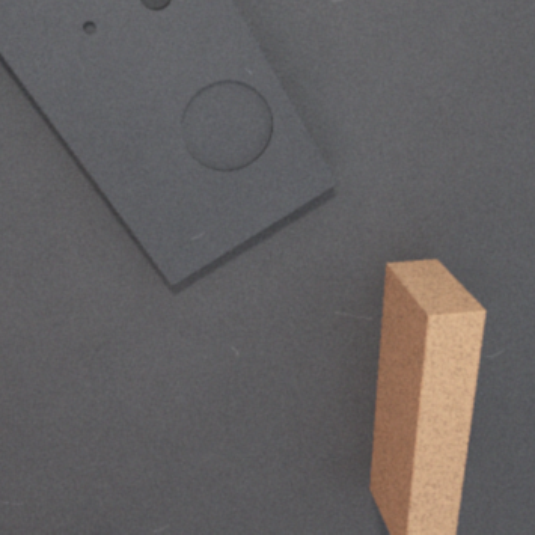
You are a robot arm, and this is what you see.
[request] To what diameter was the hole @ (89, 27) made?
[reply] 0.006m.
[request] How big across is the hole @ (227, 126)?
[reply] 0.045m.
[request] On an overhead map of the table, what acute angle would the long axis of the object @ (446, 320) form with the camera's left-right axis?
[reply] 90 degrees.
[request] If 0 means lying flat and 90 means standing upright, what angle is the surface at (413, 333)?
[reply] 90 degrees.
